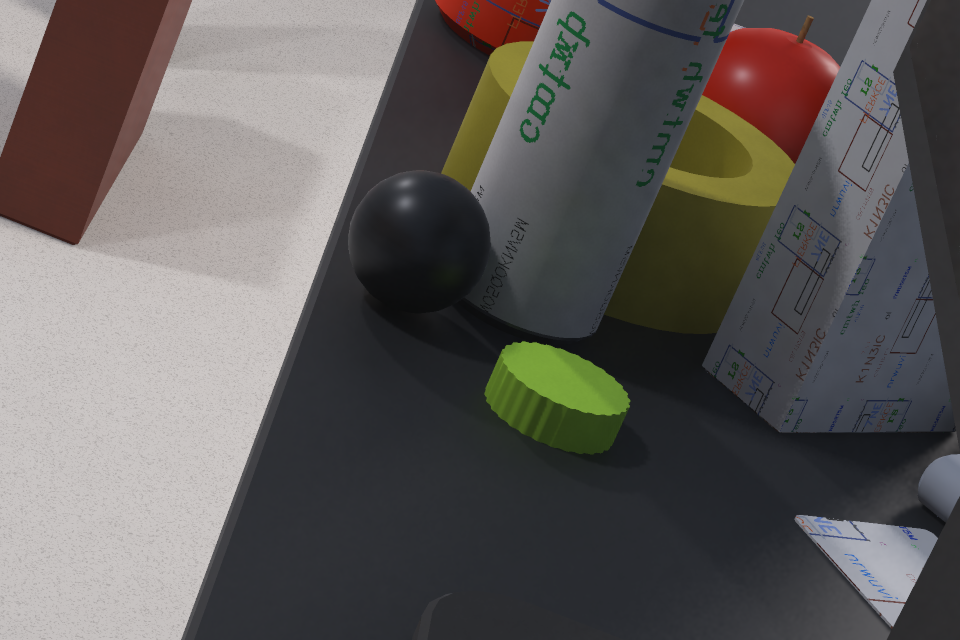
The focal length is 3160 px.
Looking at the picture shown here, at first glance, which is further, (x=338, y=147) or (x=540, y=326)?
(x=338, y=147)

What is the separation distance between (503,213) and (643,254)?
2.69 inches

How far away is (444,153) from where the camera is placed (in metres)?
1.090

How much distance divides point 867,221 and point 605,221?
0.079 meters

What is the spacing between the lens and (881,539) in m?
0.935

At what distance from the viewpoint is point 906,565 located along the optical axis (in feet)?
3.033

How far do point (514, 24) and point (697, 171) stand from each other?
14.2 centimetres

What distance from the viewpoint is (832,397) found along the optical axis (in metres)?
0.986

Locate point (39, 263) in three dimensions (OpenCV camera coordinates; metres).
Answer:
(-0.362, -0.046, 2.592)

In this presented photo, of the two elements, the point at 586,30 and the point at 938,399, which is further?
the point at 938,399

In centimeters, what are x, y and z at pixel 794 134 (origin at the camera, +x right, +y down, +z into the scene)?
(11.2, -6.6, 112.0)

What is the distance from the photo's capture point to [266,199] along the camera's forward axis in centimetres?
290.8

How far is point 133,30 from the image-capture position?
2573mm

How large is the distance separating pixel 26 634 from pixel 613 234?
1.187 meters

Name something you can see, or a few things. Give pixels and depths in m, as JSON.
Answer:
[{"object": "cap", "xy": [557, 398], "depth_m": 0.903}]

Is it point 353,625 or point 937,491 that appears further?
point 937,491

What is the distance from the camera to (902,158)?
945mm

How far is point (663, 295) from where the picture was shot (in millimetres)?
1013
